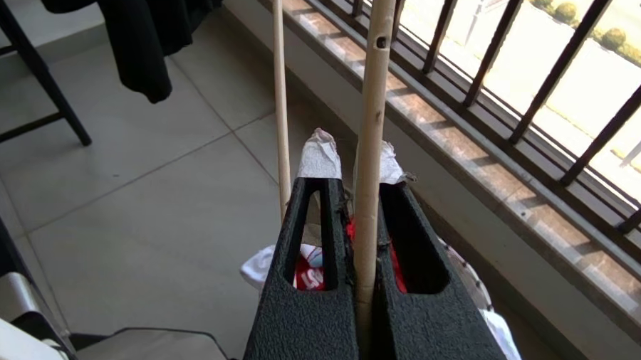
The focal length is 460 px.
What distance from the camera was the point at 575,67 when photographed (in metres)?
0.81

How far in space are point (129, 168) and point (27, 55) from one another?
370mm

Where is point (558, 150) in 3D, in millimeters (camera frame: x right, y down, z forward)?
(468, -59, 926)

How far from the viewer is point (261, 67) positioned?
1.50 meters

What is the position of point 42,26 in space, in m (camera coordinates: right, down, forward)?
(-0.871, -0.479, 1.404)

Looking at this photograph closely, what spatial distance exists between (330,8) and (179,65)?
56.8 cm

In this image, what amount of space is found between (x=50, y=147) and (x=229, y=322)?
745 mm

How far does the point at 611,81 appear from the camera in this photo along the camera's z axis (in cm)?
77.4

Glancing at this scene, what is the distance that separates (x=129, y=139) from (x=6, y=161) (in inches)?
13.34

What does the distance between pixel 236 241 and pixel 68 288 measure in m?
0.40

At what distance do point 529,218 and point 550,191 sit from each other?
0.07 meters

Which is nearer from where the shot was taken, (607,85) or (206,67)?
(607,85)

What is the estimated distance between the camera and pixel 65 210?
1183 mm

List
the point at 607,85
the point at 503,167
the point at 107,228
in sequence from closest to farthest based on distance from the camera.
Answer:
the point at 607,85
the point at 503,167
the point at 107,228

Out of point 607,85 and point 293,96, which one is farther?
point 293,96

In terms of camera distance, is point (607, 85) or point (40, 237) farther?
point (40, 237)

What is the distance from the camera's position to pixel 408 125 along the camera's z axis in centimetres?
104.6

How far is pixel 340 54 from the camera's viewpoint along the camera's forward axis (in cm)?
115.7

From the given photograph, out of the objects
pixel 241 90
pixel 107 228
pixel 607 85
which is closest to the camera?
pixel 607 85

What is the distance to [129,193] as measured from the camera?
47.90 inches

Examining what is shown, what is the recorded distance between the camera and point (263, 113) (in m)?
1.39

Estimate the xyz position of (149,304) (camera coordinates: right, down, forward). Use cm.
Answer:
(-39.1, 28.3, 105.3)

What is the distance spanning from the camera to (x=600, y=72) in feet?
2.56
